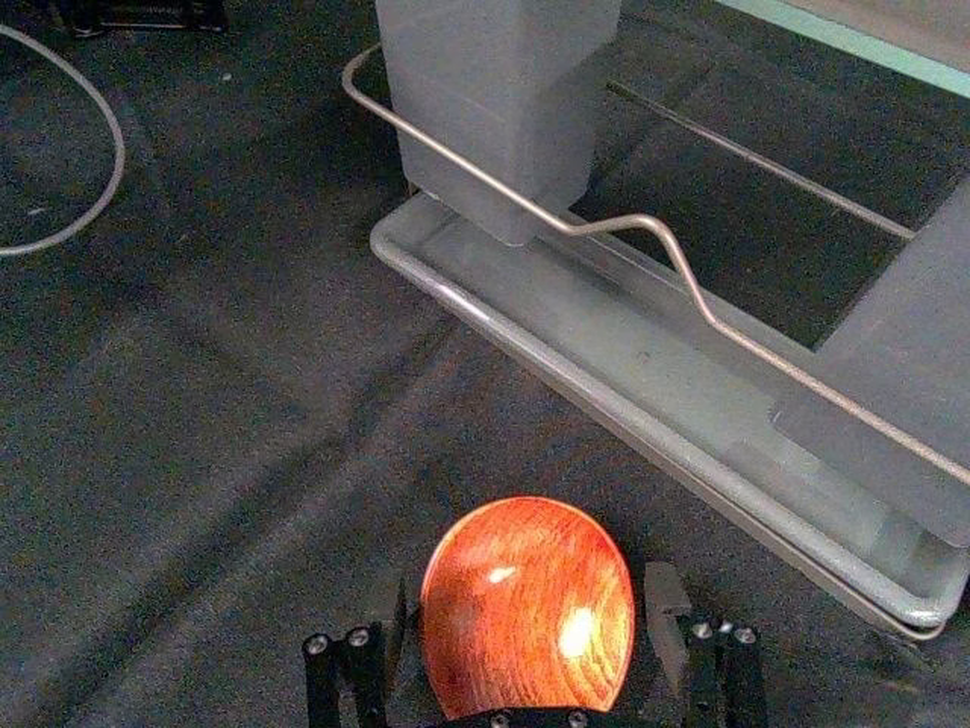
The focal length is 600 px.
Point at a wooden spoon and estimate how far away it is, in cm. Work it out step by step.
Position in the image: (526, 590)
Endpoints: (422, 611), (632, 598)
Span in pixels = √((632 - 422)² + (611 - 598)²) = 210 px
Actual span ≈ 5.8 cm
Depth = focal length · actual span / span in pixels = 600 · 5.8 / 210 = 16.6 cm
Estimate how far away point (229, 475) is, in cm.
21.0
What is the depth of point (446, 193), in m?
0.212
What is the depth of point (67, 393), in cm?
22.6
